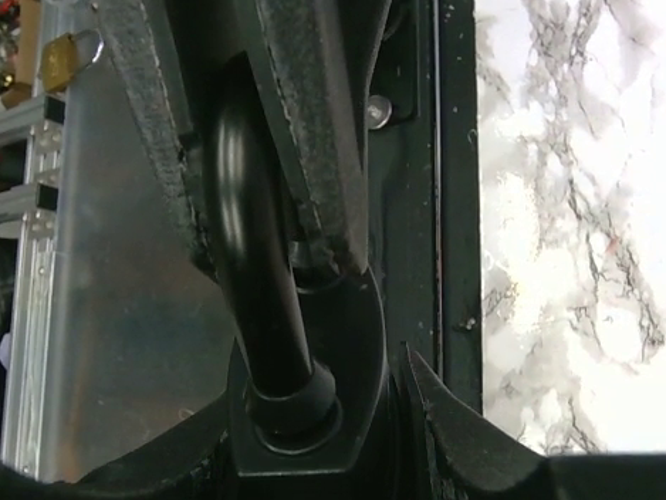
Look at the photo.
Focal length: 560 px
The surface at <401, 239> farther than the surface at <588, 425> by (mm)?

The gap is 101 mm.

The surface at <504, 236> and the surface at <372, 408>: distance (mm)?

Roughly 339 mm in a straight line.

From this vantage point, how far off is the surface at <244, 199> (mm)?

Its depth is about 62 mm.

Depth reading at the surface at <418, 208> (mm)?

Maybe 447 mm.

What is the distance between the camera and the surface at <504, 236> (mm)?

The depth is 403 mm.

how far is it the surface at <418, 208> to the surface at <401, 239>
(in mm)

approx 28 mm

